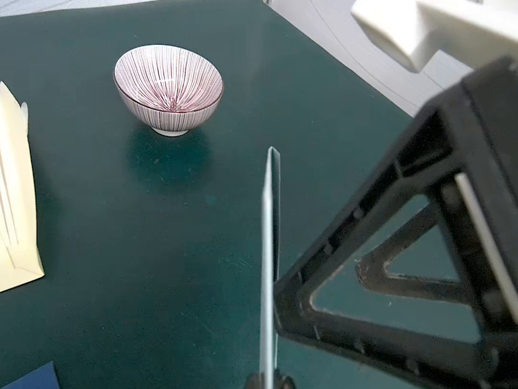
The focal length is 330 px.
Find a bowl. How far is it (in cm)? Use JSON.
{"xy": [168, 83], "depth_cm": 38.9}
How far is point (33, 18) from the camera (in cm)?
44.0
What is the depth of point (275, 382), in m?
0.092
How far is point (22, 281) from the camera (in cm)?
24.7
